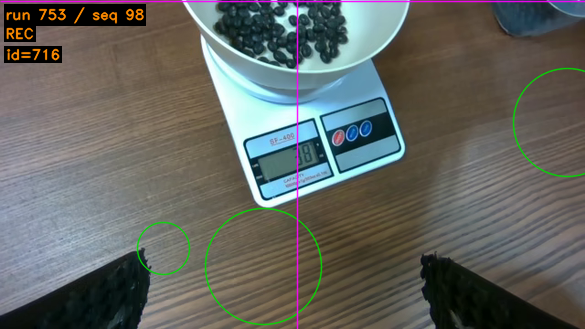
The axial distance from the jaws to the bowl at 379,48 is 14.1cm.
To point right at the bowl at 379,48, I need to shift 5.8cm right and 5.6cm up.
